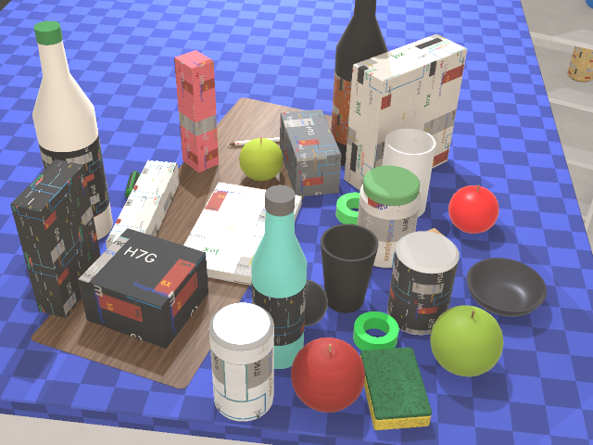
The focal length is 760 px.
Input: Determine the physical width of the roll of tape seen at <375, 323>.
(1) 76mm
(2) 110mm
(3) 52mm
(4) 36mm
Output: 3
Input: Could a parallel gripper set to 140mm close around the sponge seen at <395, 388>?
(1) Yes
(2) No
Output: 1
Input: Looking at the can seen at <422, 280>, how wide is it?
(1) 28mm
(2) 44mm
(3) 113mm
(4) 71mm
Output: 4
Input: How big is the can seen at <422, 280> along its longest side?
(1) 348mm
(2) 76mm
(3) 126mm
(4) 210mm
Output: 3
